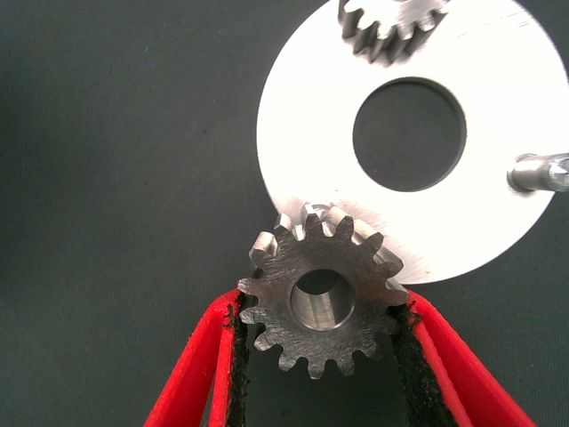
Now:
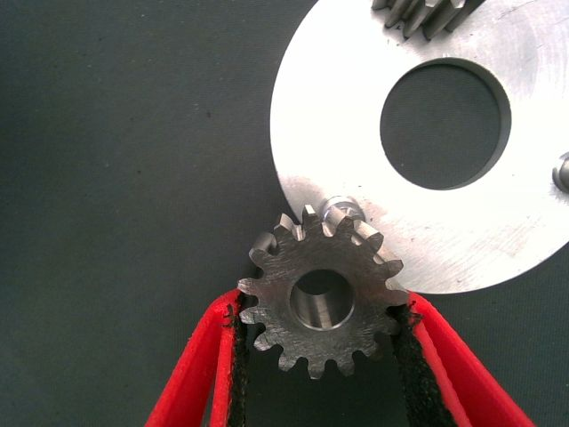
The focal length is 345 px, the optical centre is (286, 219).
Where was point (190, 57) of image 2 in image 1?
[188, 83]
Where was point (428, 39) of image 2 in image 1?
[390, 61]
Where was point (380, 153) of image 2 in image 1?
[354, 161]
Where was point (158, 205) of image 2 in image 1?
[163, 211]
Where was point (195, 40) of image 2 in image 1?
[191, 68]
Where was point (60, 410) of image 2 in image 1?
[81, 395]
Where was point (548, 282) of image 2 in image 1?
[511, 272]
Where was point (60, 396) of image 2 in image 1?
[80, 382]
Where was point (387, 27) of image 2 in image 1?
[355, 52]
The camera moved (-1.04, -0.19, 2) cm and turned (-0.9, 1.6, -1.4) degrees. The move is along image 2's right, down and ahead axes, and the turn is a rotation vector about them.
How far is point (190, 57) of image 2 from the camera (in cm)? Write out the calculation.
In image 1: (188, 83)
Lens distortion: small
Corrected for the turn = (188, 83) rotated by (0.9, -1.6, 1.4) degrees = (180, 73)
Parallax in y = 73 - 57 = 16 px
Pixels from centre = 73 - 219 = -146 px
Depth = (focal length * move down - pixels from centre * move ahead) / parallax = (345 * (-0.19) - (-146) * 2) / 16 = (-65.55 - (-292)) / 16 = 226.45 / 16 = 14.2 cm
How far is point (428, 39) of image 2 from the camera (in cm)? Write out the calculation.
In image 1: (390, 61)
Lens distortion: small
Corrected for the turn = (390, 61) rotated by (0.9, -1.6, 1.4) degrees = (384, 58)
Parallax in x = 384 - 428 = -44 px
Pixels from centre = 384 - 286 = 98 px
Depth = (focal length * move right - pixels from centre * move ahead) / parallax = (345 * (-1.04) - 98 * 2) / (-44) = (-358.8 - 196) / (-44) = -554.8 / (-44) = 12.6 cm
